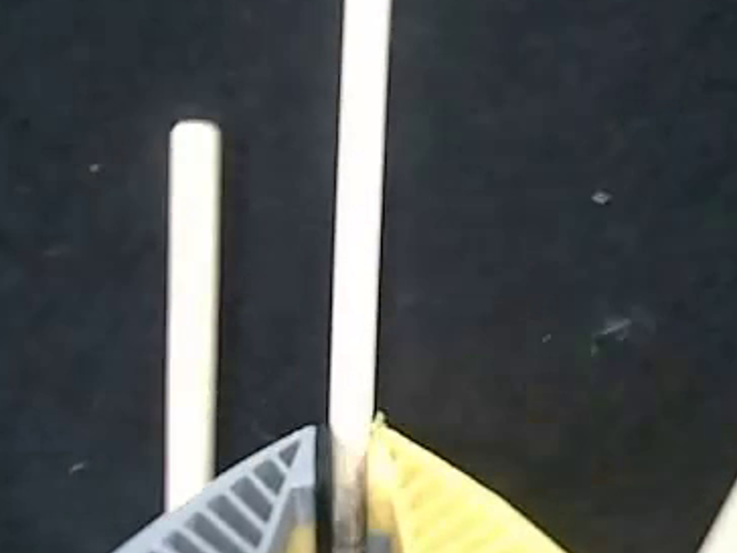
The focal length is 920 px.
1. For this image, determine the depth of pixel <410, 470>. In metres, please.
About 0.122 metres
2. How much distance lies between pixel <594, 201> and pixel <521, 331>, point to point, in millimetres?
About 22 millimetres
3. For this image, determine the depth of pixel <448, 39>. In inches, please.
About 5.1 inches
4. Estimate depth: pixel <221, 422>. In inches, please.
About 5.6 inches
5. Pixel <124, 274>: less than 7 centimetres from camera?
No
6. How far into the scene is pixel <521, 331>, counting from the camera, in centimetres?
About 13.8 centimetres
